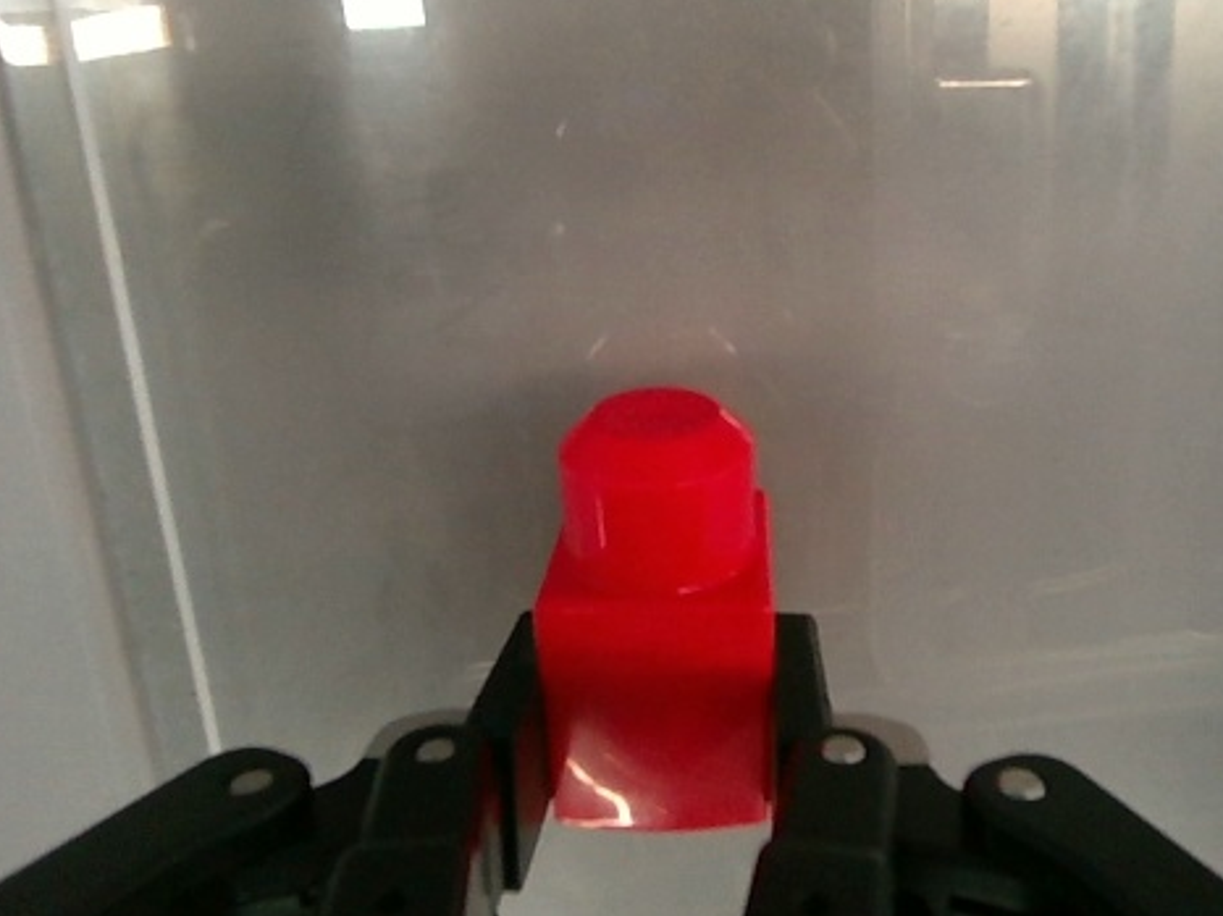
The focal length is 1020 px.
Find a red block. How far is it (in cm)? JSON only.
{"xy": [652, 612], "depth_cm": 12.4}
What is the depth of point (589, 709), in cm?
12.7
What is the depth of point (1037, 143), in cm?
15.3
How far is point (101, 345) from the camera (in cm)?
15.5
